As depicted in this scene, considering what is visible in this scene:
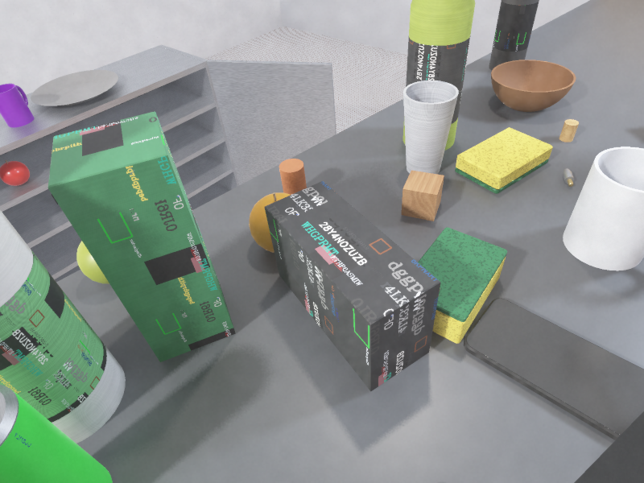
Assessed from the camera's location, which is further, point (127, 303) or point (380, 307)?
point (127, 303)

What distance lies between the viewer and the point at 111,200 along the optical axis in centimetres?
28.2

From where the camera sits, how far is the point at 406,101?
516 millimetres

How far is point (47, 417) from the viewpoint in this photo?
31.9 centimetres

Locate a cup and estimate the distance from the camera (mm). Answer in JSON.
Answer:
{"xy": [427, 123], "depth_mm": 514}

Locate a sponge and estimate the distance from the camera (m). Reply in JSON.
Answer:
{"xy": [461, 278], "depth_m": 0.393}

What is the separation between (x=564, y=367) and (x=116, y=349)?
0.406m

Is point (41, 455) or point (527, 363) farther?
point (527, 363)

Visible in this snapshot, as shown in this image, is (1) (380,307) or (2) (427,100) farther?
(2) (427,100)

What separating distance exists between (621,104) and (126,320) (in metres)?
0.774

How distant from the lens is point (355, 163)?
615mm

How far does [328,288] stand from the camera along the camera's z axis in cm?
34.2

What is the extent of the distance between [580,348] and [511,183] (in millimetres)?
245

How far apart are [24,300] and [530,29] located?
830 mm

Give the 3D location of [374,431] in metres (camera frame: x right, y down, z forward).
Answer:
(0.042, 0.151, 0.339)

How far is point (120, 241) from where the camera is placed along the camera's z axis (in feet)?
0.997

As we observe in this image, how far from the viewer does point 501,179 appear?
0.525m

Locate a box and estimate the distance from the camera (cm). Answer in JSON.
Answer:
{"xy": [141, 231], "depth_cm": 30.5}

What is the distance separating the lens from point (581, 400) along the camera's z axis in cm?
33.5

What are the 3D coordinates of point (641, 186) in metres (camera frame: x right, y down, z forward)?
(0.327, -0.056, 0.436)
